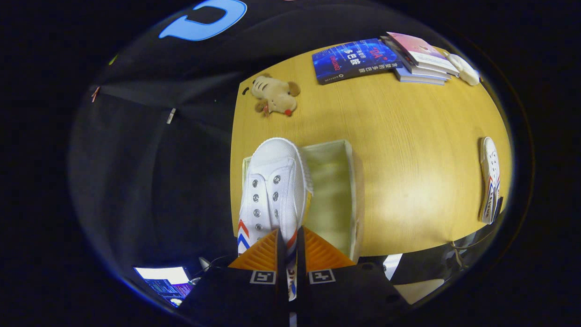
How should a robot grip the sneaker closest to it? Gently, by the sides, without crushing it.
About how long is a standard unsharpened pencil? A standard unsharpened pencil is about 19 centimetres long.
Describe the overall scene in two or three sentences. A fisheye view looks down on a light wooden table, with a gripper with orange fingers at the bottom edge. Near the gripper is a white sneaker at an open, pale box, and another sneaker lies near the right edge of the table. A stuffed animal and some books are toward the far side, and the area to the left is dark.
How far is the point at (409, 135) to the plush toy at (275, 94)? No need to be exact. Around 382 millimetres.
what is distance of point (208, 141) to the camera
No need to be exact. Around 829 millimetres.
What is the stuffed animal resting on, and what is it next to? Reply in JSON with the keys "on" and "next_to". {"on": "wooden table", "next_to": "open box"}
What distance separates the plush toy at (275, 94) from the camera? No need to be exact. Around 413 millimetres.
